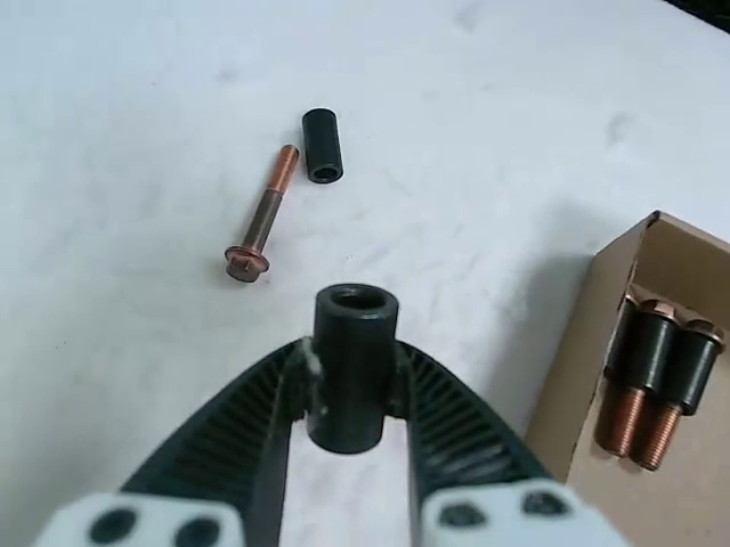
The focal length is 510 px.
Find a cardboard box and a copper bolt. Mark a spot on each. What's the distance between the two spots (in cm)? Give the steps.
Cardboard box: pixel (667, 259), depth ≈ 23.3 cm
Copper bolt: pixel (653, 450), depth ≈ 22.3 cm
Difference across the image ≈ 8.4 cm
Depth difference = 23.3 - 22.3 = 1.0 cm
Straight-line distance = sqrt(difference across the image^2 + depth difference^2) = sqrt(8.4^2 + 1.0^2) = 8.5 cm
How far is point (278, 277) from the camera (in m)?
0.24
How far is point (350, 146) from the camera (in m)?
0.27
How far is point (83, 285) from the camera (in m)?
0.23
